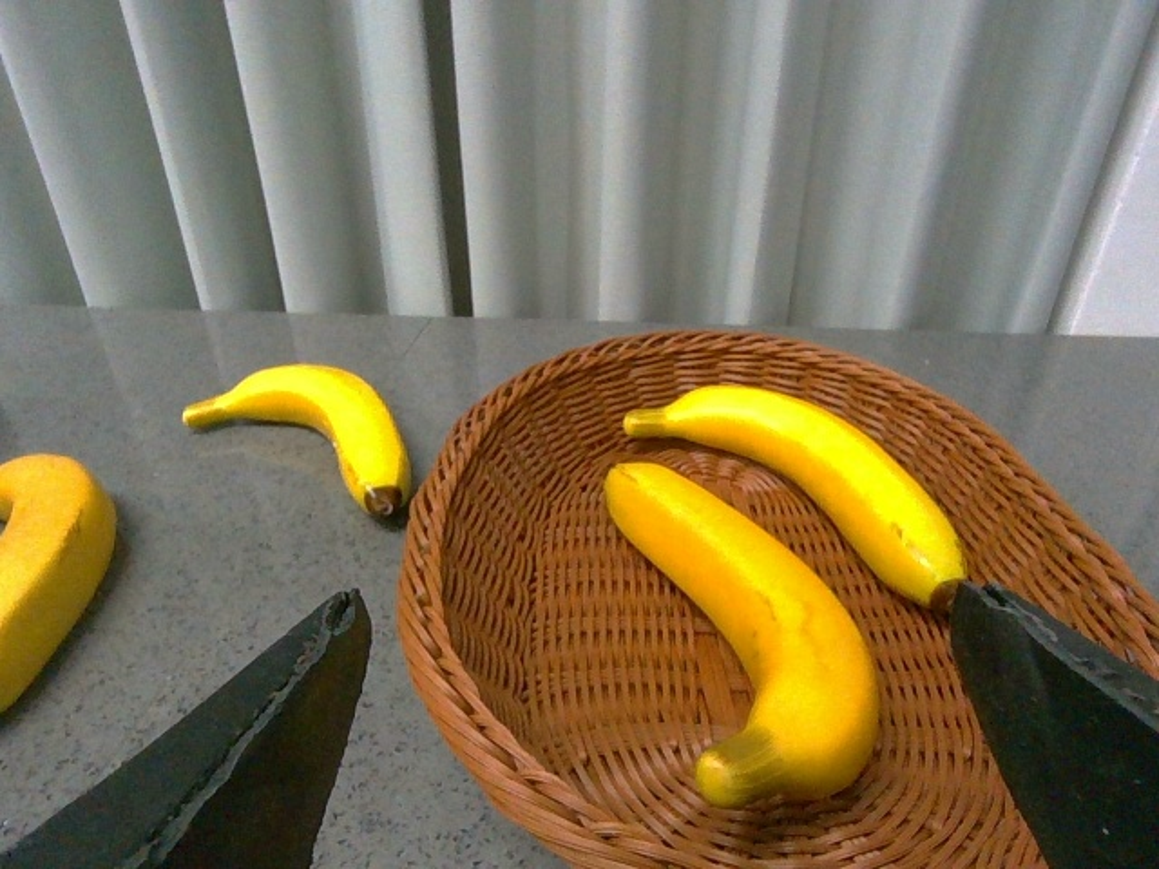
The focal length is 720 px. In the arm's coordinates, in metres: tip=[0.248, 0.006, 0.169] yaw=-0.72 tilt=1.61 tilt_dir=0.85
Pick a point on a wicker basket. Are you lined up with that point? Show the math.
Wicker basket: at (471, 598)
Where the gripper would land if it went straight down: below the image
Offset right in the image ≈ -0.052 m
Offset up in the image ≈ 0.132 m
Image right, in the arm's axes = (cos(yaw), sin(yaw)) = (cos(-0.72), sin(-0.72)) = (0.752, -0.659)
Image up, in the arm's axes = (-sin(yaw), cos(yaw)) = (0.659, 0.752)
Move = offset right · image right + offset up · image up = -0.052 · (0.752, -0.659) + 0.132 · (0.659, 0.752) = (0.048, 0.134) m
Target = tip + move = (0.248, 0.006) + (0.048, 0.134) = (0.296, 0.140) m
Distance to move = √(0.048² + 0.134²) = 0.142 m
Lined up (within 0.02 m)? 0.142 ≥ 0.02, so no
